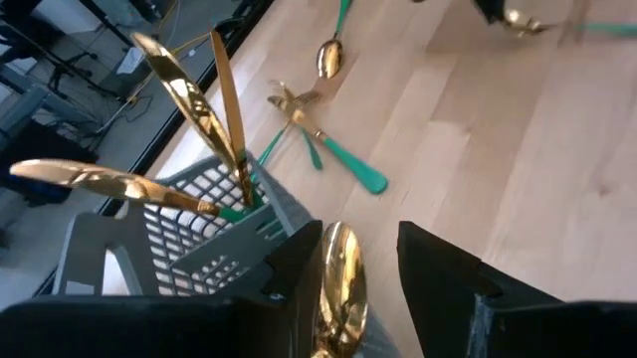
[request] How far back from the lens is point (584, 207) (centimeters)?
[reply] 25.2
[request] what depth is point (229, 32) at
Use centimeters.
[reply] 64.2
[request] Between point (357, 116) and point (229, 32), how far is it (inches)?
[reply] 15.6
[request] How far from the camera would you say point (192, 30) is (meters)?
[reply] 3.119
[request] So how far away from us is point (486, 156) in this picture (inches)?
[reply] 12.1
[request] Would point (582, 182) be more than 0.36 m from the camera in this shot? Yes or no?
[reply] no
